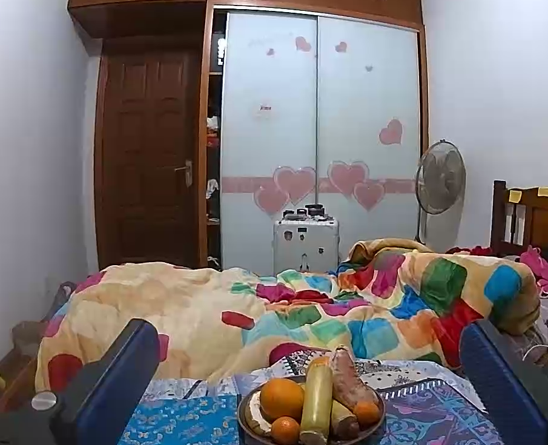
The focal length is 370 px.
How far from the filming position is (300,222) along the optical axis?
2013 mm

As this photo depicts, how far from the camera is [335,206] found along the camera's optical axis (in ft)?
7.781

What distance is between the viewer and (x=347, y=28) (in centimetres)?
225.9

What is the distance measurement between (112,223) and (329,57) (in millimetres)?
2025

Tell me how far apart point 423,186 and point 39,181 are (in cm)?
220.4

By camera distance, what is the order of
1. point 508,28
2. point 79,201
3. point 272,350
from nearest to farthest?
point 272,350 → point 508,28 → point 79,201

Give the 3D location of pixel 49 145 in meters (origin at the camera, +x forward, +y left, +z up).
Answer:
(2.009, 1.430, 0.471)

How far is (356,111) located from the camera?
233.3 centimetres

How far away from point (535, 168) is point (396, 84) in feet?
4.008

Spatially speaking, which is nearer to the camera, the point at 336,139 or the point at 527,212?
the point at 527,212

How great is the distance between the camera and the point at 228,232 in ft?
7.586

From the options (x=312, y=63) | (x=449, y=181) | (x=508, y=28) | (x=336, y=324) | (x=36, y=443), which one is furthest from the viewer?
(x=312, y=63)

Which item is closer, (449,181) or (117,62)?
(449,181)

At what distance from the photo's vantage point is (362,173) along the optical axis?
7.791ft

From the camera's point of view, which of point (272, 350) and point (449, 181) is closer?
point (272, 350)

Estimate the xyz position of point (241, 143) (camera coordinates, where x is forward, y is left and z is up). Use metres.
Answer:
(2.280, 0.207, 0.491)

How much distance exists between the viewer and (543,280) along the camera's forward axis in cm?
115.8

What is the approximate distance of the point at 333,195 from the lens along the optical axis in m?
2.366

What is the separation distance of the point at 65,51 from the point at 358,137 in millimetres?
2112

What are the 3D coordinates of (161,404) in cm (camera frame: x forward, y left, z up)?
(48.1, 16.8, -26.3)

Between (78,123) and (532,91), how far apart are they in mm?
2951

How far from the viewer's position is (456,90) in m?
2.022

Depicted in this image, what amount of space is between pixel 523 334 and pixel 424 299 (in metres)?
0.307
